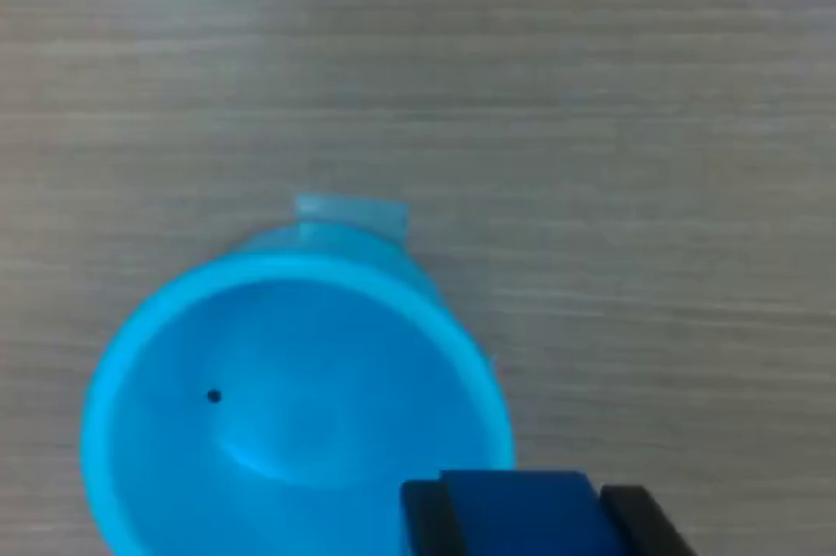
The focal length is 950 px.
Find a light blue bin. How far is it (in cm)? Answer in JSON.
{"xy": [299, 375], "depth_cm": 28.8}
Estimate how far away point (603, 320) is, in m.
0.285
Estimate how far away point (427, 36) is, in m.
0.273
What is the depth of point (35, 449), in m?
0.305
